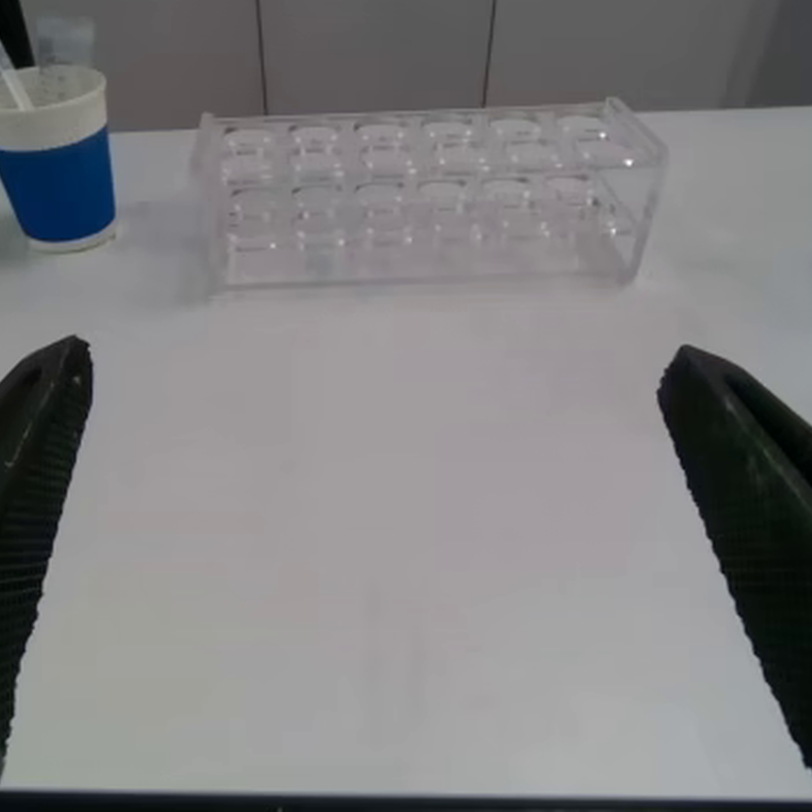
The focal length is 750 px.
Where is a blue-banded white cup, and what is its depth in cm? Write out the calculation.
Location: (45, 139)
Endpoints: (33, 69), (48, 249)
Size in the image = √((48 − 33)² + (249 − 69)²) = 181 px
Real size ≈ 10.5 cm
Distance from the camera = focal length × real size / size in the image = 750 × 10.5 / 181 = 43.5 cm
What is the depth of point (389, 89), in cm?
134.8
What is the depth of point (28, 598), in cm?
9.2
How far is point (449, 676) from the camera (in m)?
0.24
